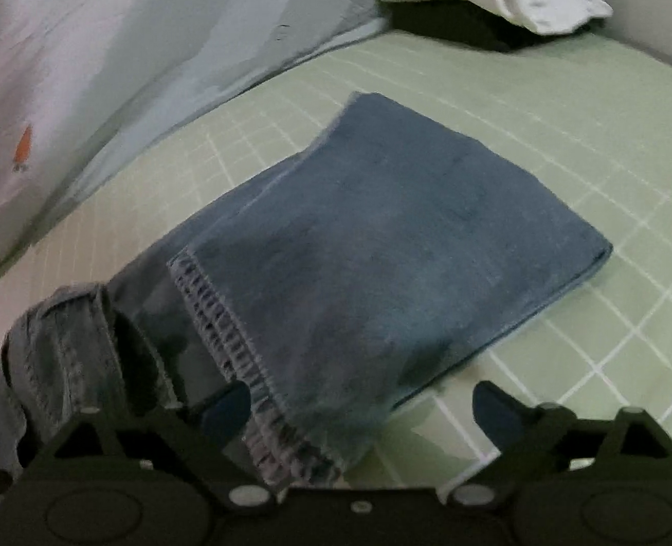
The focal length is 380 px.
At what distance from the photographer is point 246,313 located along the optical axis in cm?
23.1

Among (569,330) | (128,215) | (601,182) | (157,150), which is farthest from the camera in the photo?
(157,150)

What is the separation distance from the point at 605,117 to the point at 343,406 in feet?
1.115

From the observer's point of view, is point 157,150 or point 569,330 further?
point 157,150

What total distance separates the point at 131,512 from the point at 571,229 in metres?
0.235

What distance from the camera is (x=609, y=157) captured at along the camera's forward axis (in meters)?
0.241

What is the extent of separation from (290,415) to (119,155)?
1.711ft

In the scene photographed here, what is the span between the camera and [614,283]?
0.181 m

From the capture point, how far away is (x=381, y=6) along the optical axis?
0.550m

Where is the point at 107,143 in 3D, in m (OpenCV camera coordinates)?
(-0.349, -0.198, 0.486)

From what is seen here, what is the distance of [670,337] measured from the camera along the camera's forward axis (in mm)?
148

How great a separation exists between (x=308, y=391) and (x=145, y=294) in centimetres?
17.4

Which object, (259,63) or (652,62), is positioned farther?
(259,63)

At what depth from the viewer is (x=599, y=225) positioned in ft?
0.681

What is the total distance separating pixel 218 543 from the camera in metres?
0.043

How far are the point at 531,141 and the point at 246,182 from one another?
25.0cm

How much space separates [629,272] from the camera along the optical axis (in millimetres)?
181

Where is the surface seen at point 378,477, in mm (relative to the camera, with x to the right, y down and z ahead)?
(19, 96, 163)

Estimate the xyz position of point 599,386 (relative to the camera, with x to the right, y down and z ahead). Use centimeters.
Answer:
(12.9, 5.5, 15.2)

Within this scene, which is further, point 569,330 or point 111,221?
point 111,221

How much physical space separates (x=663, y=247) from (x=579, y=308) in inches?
3.31

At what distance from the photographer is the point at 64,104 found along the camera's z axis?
401 millimetres

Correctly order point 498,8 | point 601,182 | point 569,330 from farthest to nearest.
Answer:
point 498,8 → point 601,182 → point 569,330
